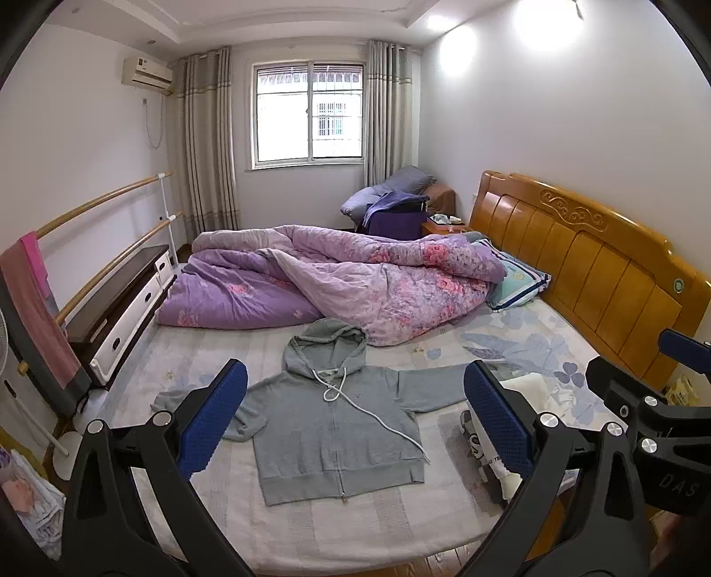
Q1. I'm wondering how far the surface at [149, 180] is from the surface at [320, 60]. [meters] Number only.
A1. 2.39

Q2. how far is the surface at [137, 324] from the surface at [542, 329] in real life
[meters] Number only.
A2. 2.59

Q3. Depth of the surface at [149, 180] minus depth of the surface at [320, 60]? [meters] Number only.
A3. -0.58

